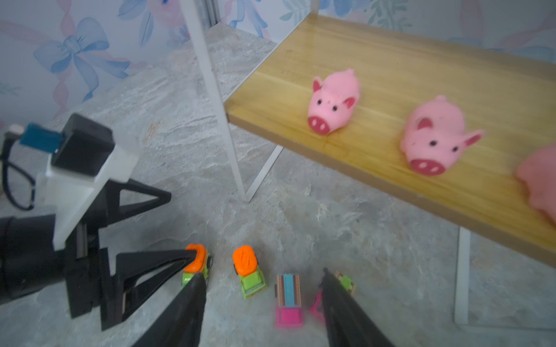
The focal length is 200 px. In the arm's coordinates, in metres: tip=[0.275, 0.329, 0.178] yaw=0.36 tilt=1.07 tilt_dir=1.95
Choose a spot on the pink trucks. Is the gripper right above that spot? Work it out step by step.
Pink trucks: at (288, 295)
Where the gripper would land: (266, 302)
Error right in the picture ≈ 0.024 m
Error up in the picture ≈ 0.005 m
Picture right, in the arm's axes = (cos(yaw), sin(yaw)) = (cos(0.36), sin(0.36)) = (0.936, 0.352)
Picture up, in the arm's axes = (-sin(yaw), cos(yaw)) = (-0.352, 0.936)
Move = error right × picture right + error up × picture up = 0.024 × (0.936, 0.352) + 0.005 × (-0.352, 0.936) = (0.021, 0.013) m
New position = tip + move = (0.275, 0.329) + (0.021, 0.013) = (0.296, 0.342) m
Length of the move = √(0.021² + 0.013²) = 0.025 m
Lined up (within 0.02 m)? 0.025 ≥ 0.02, so no
